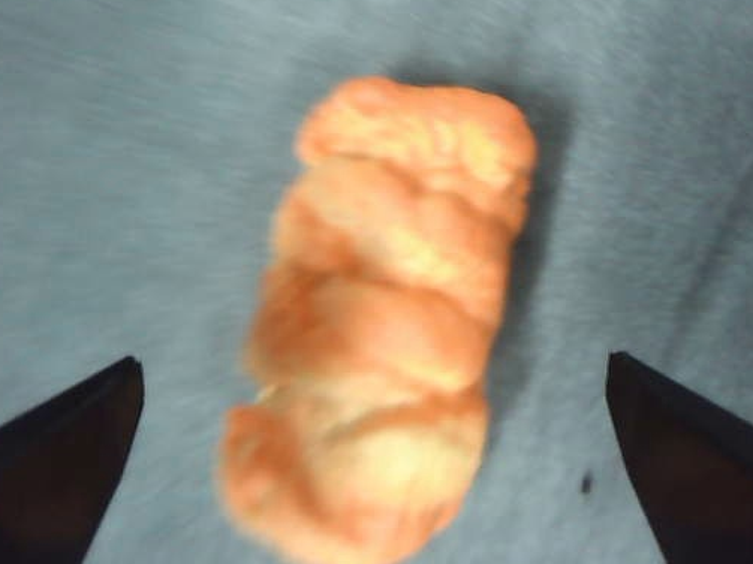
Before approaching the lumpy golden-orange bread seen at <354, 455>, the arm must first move 0.005 meters to the left and 0.023 meters down.
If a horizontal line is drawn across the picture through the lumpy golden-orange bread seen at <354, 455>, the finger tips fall above it.
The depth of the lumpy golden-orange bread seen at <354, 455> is 0.137 meters.
